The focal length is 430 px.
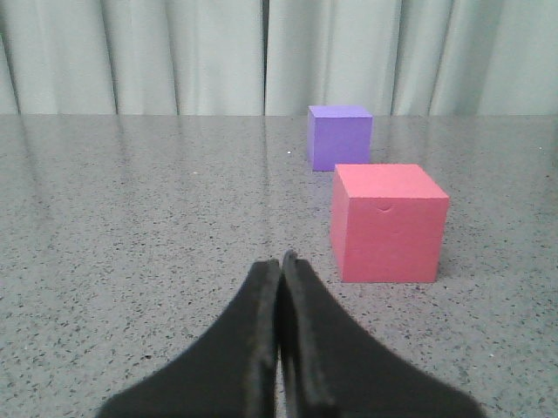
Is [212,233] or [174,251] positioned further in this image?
[212,233]

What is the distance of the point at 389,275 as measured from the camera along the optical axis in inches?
10.84

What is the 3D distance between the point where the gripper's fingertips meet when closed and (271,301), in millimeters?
29

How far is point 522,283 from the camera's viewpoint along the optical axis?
0.280 metres

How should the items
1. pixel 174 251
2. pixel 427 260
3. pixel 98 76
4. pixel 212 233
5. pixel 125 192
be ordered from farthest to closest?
pixel 98 76 > pixel 125 192 > pixel 212 233 > pixel 174 251 > pixel 427 260

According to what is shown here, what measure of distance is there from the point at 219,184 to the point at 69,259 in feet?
0.537

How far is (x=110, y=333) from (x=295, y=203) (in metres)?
0.200

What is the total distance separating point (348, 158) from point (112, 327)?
30.0 cm

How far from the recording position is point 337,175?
29.3cm

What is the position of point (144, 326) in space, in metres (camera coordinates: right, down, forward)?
(-0.074, 0.074, 0.236)

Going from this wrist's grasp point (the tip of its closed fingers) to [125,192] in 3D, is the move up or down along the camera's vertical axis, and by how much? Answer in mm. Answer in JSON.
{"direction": "up", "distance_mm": 32}

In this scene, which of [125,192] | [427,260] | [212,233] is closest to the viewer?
[427,260]

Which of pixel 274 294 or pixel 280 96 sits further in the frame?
pixel 280 96

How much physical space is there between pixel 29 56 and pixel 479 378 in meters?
0.703

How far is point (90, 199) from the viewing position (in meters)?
0.388

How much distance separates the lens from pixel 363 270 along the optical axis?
27.4cm

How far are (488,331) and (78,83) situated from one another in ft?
2.101

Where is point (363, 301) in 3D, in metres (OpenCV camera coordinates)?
(0.050, 0.066, 0.259)

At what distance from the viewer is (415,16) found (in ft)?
2.159

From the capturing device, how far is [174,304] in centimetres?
25.4

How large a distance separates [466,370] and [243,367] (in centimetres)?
18.7

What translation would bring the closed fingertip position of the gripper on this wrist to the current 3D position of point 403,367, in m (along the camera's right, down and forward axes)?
(0.019, -0.007, -0.053)

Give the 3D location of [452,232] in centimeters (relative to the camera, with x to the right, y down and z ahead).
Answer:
(13.6, 3.3, 34.2)

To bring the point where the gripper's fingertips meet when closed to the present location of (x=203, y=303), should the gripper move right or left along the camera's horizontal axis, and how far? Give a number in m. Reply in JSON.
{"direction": "left", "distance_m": 0.044}

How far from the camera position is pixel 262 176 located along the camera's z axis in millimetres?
449

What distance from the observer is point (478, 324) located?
0.243 meters

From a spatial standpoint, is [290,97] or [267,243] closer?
[267,243]
